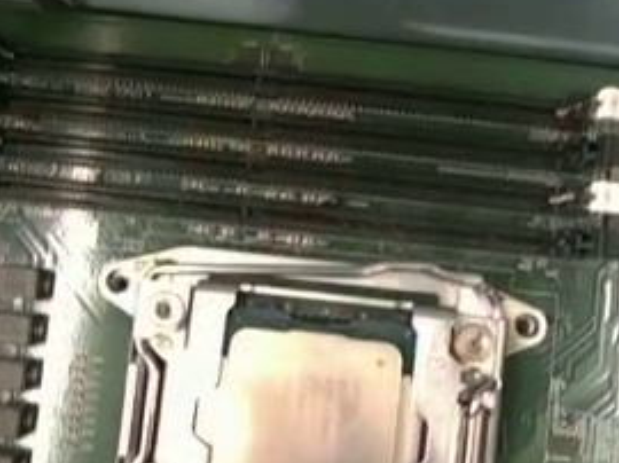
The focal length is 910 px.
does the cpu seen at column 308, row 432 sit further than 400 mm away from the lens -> No
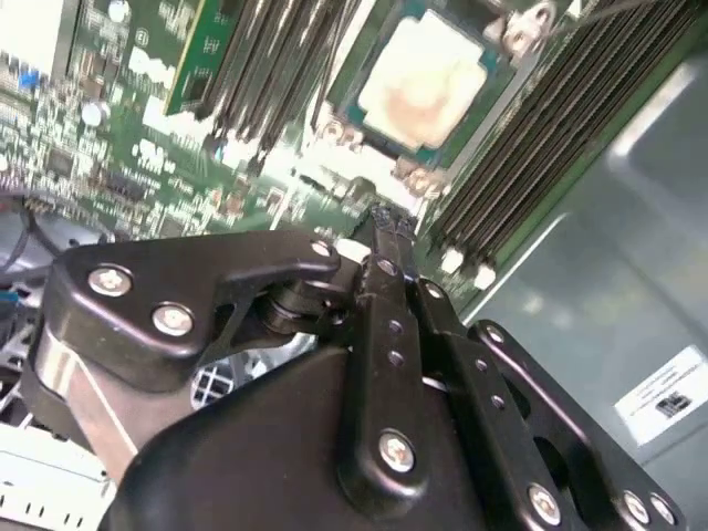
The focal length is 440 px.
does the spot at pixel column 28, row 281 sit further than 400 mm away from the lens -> No
